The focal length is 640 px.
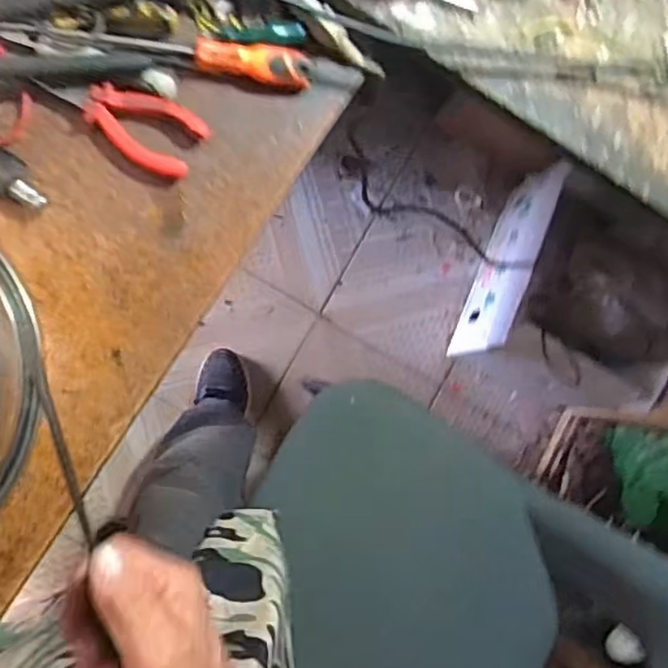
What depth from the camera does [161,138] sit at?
0.504 metres

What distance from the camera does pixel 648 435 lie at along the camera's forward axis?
1.239 meters

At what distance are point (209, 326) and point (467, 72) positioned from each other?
2.867 ft

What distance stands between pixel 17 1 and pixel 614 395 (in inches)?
48.35

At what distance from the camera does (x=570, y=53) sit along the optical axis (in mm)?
541

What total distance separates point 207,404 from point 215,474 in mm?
347

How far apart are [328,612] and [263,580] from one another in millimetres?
761

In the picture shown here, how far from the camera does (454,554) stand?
3.685 feet

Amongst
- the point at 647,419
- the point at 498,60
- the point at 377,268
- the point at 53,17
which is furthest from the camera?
the point at 377,268

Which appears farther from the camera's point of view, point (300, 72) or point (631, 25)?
point (631, 25)

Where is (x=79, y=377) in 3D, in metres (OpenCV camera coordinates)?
(-0.188, 0.032, 0.478)

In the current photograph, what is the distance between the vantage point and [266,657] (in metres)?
0.521

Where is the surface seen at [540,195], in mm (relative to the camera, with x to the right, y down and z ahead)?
(400, -268, 1217)

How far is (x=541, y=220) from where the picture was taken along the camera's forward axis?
117.0cm

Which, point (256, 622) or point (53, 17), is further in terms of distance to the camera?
point (256, 622)

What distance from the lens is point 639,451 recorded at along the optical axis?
1.260 metres

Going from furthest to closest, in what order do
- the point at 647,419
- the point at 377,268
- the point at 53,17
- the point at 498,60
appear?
the point at 377,268
the point at 647,419
the point at 498,60
the point at 53,17

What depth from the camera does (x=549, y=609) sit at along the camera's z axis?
0.983 metres

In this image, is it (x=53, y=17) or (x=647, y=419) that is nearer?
(x=53, y=17)

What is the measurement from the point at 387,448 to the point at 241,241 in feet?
2.536

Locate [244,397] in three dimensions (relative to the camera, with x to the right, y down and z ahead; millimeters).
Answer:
(-174, 123, 1260)

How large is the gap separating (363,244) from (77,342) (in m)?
0.953

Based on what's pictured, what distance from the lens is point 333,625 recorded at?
50.87 inches
